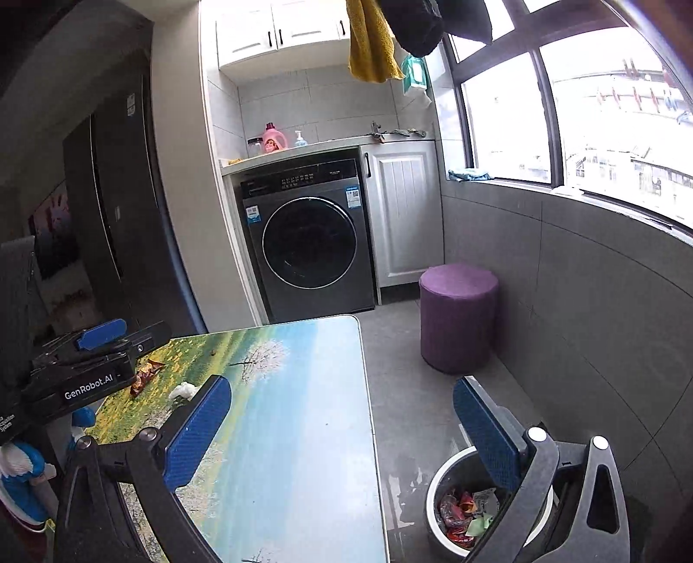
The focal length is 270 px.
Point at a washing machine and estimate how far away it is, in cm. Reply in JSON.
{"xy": [310, 243], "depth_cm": 131.2}
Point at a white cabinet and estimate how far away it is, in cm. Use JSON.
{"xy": [405, 212], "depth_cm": 131.8}
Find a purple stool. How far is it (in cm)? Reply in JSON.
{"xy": [459, 316], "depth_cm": 84.0}
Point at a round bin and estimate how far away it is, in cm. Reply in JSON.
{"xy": [438, 490], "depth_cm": 37.8}
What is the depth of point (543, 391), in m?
0.662
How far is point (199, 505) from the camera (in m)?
0.215
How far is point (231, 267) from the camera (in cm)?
127.9
